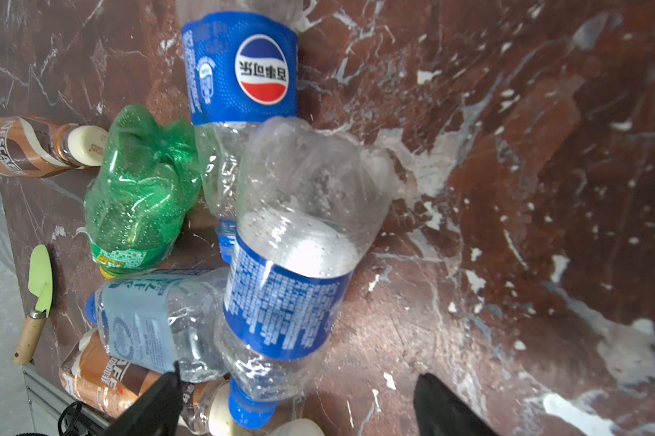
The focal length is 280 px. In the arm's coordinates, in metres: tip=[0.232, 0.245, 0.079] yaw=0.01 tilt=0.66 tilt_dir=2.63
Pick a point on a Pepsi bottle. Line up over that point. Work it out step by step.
Pepsi bottle: at (237, 16)
Where the gripper would land: (362, 308)
Offset right in the image ≈ -0.042 m
Offset up in the image ≈ 0.128 m
Image right, in the arm's axes = (cos(yaw), sin(yaw)) = (cos(0.01), sin(0.01)) = (1.000, 0.010)
Image up, in the arm's axes = (-sin(yaw), cos(yaw)) = (-0.010, 1.000)
Move = offset right × image right + offset up × image up = -0.042 × (1.000, 0.010) + 0.128 × (-0.010, 1.000) = (-0.043, 0.128) m
Target = tip + move = (0.232, 0.245) + (-0.043, 0.128) = (0.189, 0.373) m
Length of the move = √((-0.043)² + 0.128²) = 0.135 m
Lined up to begin with (within 0.02 m)? 0.135 ≥ 0.02, so no
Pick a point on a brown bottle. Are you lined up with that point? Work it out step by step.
Brown bottle: at (30, 147)
Where the gripper would land: (362, 308)
Offset right in the image ≈ -0.295 m
Offset up in the image ≈ 0.094 m
Image right, in the arm's axes = (cos(yaw), sin(yaw)) = (cos(0.01), sin(0.01)) = (1.000, 0.010)
Image up, in the arm's axes = (-sin(yaw), cos(yaw)) = (-0.010, 1.000)
Move = offset right × image right + offset up × image up = -0.295 × (1.000, 0.010) + 0.094 × (-0.010, 1.000) = (-0.296, 0.091) m
Target = tip + move = (0.232, 0.245) + (-0.296, 0.091) = (-0.064, 0.336) m
Length of the move = √((-0.296)² + 0.091²) = 0.310 m
Lined up (within 0.02 m)? 0.310 ≥ 0.02, so no
